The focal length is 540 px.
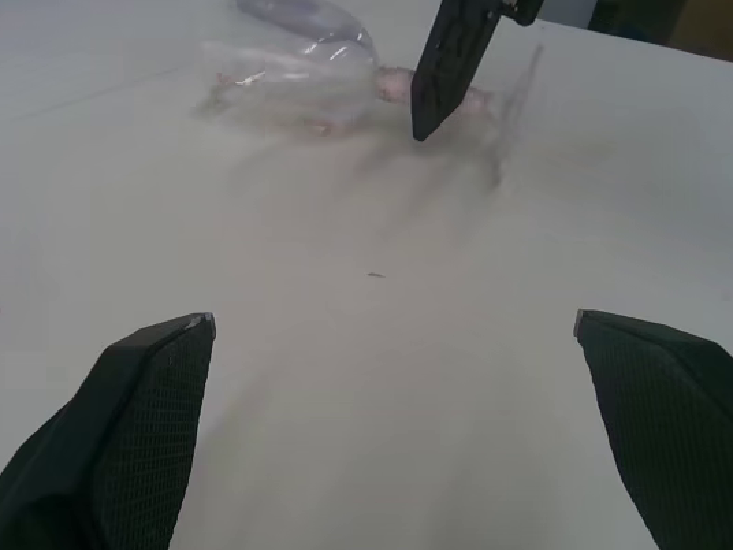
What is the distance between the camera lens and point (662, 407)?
0.251 ft

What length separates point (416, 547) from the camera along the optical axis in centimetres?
12.2

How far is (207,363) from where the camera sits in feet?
0.32

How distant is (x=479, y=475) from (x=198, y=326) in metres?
0.08

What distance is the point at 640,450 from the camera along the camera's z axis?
8.2 cm

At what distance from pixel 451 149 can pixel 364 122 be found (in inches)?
2.21

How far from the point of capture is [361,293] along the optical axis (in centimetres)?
21.2

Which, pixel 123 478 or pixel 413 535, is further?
pixel 413 535

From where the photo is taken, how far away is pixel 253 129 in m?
0.31

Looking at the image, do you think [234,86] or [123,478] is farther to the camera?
[234,86]

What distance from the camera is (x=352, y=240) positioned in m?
0.24

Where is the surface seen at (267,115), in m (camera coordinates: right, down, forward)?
(-0.060, -0.097, 0.326)

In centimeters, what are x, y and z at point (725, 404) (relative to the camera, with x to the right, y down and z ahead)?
(4.4, 1.6, 6.6)

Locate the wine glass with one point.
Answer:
(313, 66)

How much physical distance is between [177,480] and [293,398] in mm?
78

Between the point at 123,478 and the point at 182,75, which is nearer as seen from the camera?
the point at 123,478

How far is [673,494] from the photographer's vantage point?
7.4 cm
